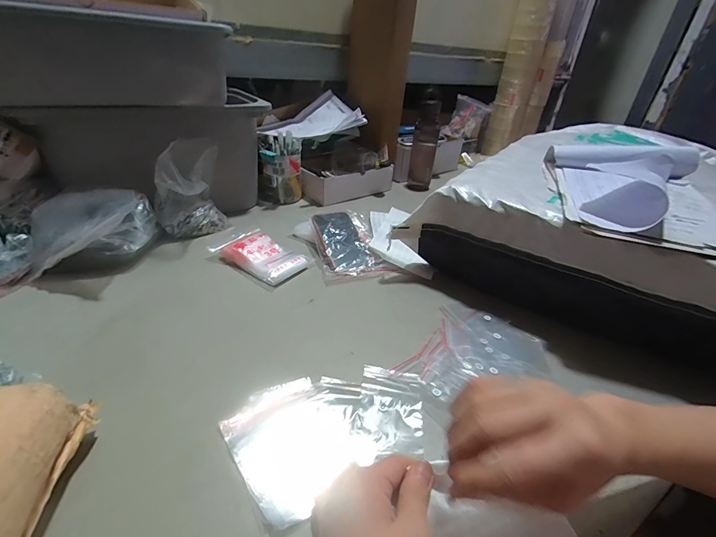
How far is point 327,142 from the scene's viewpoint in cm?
88.6

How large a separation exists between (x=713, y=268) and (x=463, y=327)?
27.4cm

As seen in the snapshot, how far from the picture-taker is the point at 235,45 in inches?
31.09

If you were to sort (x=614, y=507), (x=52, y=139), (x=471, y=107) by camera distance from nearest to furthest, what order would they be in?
(x=614, y=507) < (x=52, y=139) < (x=471, y=107)

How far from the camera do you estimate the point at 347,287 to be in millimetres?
547

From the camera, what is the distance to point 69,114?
1.743 ft

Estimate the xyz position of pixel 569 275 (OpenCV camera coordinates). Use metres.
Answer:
(0.288, 0.010, 0.464)

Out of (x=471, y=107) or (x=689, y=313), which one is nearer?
(x=689, y=313)

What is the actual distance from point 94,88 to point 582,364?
85.6 centimetres

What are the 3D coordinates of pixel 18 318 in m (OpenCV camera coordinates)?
(-0.436, 0.065, 0.438)

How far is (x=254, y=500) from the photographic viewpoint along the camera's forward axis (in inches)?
11.22

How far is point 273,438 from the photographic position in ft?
1.077

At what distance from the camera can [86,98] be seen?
0.528m

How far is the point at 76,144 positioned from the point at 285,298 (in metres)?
0.437

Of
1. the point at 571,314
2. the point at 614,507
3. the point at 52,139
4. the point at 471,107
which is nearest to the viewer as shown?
the point at 614,507

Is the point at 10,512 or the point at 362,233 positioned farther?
the point at 362,233

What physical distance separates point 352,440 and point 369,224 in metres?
0.457

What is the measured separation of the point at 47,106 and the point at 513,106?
126.5 centimetres

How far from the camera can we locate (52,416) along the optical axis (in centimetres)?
26.0

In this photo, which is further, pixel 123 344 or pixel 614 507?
pixel 123 344

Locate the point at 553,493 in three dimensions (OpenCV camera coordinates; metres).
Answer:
(0.117, 0.134, 0.203)

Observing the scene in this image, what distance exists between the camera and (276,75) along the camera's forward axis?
0.876 m

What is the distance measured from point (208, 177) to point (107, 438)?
0.486 metres
